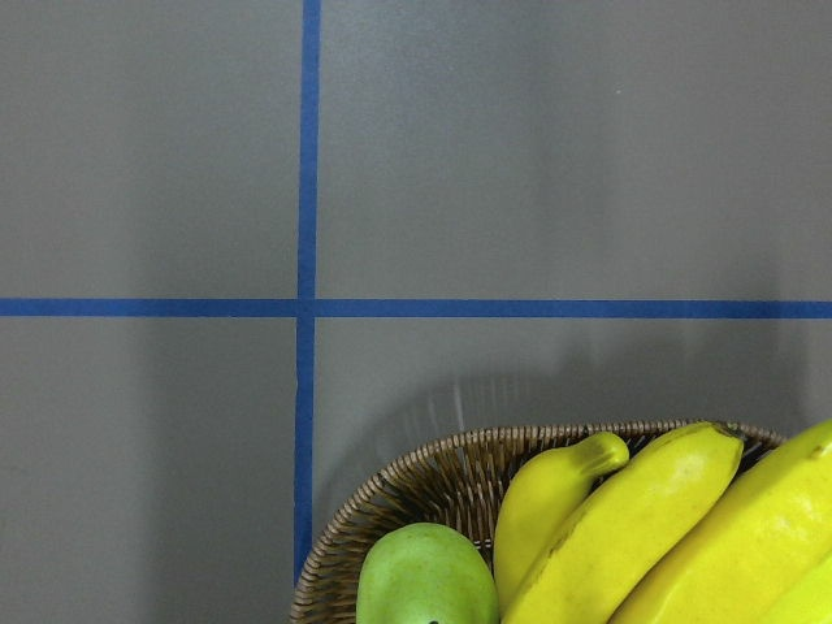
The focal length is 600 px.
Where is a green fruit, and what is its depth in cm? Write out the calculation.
Position in the image: (425, 575)
Edge pixels: (360, 573), (489, 573)
Apparent span = 489 - 360 = 129 px
True span ≈ 6.2 cm
Distance = focal length × true span / apparent span = 600 × 6.2 / 129 = 28.8 cm
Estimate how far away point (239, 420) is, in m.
0.338
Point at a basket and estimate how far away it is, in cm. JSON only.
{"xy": [449, 481], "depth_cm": 31.9}
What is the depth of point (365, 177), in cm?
34.0
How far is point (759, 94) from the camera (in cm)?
34.2
